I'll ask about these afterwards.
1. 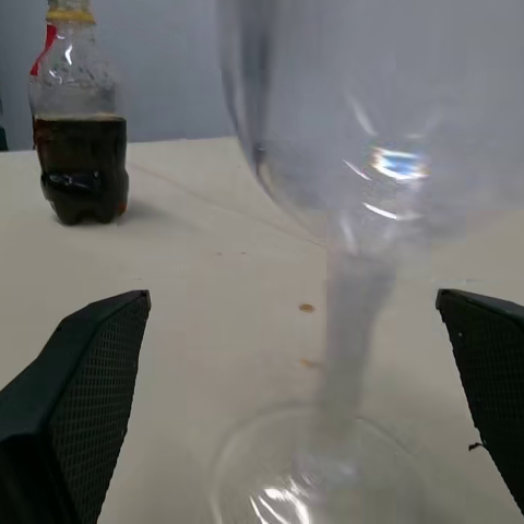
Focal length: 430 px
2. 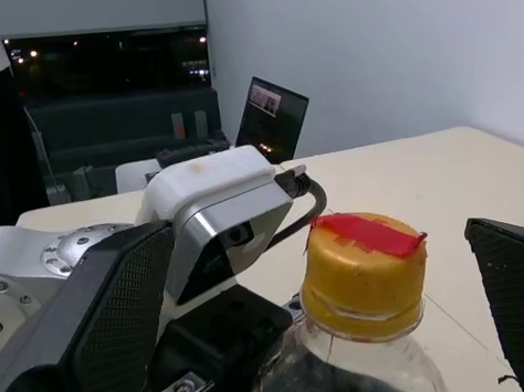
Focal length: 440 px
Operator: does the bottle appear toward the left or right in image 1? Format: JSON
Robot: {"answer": "left"}
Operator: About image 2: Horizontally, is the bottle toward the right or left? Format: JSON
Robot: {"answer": "right"}
